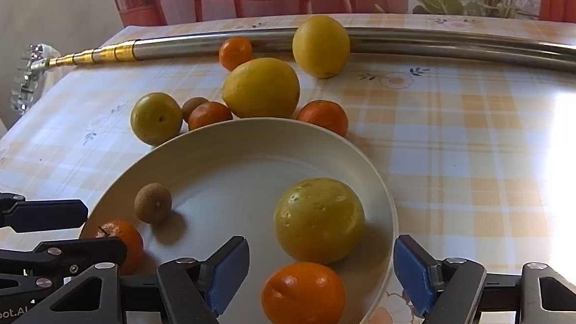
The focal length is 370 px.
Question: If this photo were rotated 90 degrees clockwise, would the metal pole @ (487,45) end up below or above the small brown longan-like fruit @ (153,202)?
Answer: below

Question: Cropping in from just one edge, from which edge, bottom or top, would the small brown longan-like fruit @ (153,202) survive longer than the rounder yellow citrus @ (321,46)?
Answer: top

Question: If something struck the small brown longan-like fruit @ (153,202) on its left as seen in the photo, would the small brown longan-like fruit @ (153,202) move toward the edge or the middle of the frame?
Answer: the middle

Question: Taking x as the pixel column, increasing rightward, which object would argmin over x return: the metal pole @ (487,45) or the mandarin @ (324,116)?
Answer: the mandarin

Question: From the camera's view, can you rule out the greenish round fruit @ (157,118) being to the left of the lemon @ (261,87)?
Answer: no

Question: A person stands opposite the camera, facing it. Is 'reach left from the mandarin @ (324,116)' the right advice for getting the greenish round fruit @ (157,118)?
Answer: no

